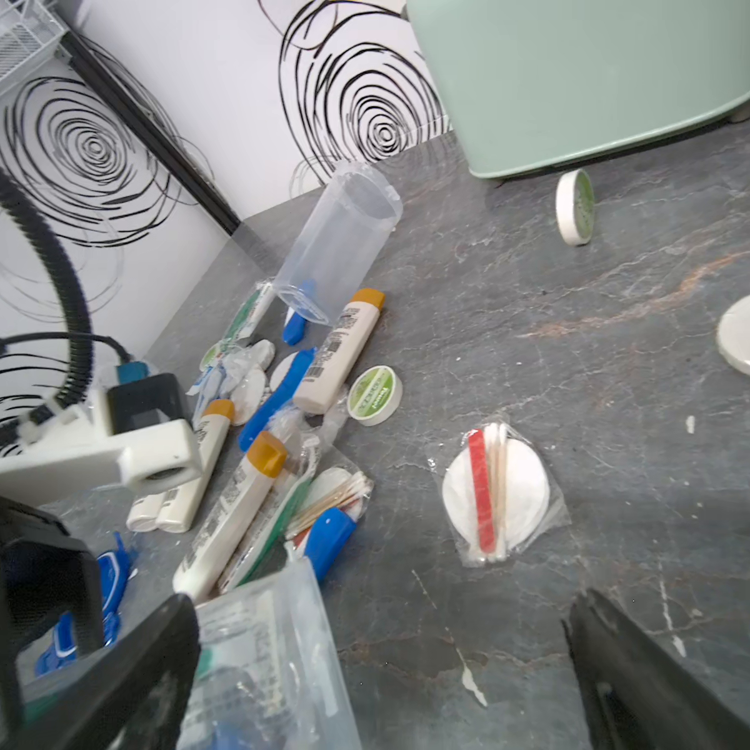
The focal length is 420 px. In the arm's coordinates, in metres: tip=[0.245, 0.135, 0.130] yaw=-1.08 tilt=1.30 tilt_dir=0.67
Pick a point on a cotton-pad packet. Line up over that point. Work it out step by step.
Cotton-pad packet: at (495, 492)
Going straight down, the gripper lands at: (550, 704)
Gap right in the image ≈ -0.004 m
Gap up in the image ≈ 0.086 m
Image right, in the arm's axes = (cos(yaw), sin(yaw)) = (cos(-1.08), sin(-1.08)) = (0.471, -0.882)
Image up, in the arm's axes = (-sin(yaw), cos(yaw)) = (0.882, 0.471)
Move = gap right × image right + gap up × image up = -0.004 × (0.471, -0.882) + 0.086 × (0.882, 0.471) = (0.074, 0.044) m
Goal = tip + move = (0.245, 0.135) + (0.074, 0.044) = (0.319, 0.179) m
Distance to move = √(0.074² + 0.044²) = 0.086 m
Lined up to begin with (within 0.02 m)? 0.086 ≥ 0.02, so no
